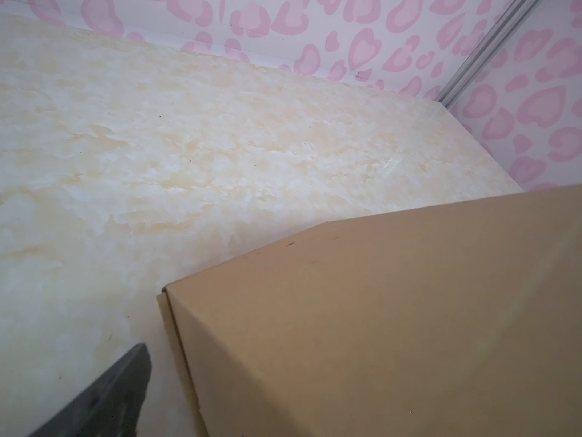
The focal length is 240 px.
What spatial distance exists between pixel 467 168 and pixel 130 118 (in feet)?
1.899

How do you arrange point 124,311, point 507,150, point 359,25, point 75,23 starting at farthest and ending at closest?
point 507,150 > point 359,25 > point 75,23 > point 124,311

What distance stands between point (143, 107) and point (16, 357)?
10.67 inches

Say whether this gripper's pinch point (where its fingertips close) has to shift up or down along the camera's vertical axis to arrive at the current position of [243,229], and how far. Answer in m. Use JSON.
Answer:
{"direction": "up", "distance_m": 0.040}

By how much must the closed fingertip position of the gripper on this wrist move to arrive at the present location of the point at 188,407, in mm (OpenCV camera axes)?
(-58, 68, 64)

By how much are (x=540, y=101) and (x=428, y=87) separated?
0.214 meters

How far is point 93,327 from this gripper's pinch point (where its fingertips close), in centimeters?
14.7

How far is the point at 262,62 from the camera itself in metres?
0.493

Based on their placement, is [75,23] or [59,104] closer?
[59,104]

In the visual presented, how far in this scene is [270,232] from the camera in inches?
10.27

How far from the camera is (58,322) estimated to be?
15.4 cm

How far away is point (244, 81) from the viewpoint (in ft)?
1.364

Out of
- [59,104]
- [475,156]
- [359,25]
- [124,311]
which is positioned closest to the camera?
[124,311]

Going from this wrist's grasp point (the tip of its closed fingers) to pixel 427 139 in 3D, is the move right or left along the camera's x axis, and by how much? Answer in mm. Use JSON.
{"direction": "right", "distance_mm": 282}

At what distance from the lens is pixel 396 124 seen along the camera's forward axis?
518mm

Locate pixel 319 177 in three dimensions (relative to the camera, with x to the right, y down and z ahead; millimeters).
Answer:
(36, -53, 342)

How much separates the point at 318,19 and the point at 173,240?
48.2cm

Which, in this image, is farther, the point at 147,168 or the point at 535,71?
the point at 535,71

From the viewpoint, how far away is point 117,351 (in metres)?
0.158

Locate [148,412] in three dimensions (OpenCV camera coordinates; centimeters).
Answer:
(-9.2, 11.6, 14.9)

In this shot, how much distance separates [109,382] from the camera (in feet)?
0.222

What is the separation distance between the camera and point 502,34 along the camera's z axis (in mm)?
592

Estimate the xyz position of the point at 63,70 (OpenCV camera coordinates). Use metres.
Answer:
(-0.294, -0.179, 0.284)

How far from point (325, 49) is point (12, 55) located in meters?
0.508

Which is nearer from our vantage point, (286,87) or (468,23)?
(286,87)

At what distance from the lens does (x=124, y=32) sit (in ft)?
1.287

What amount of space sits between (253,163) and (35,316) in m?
0.242
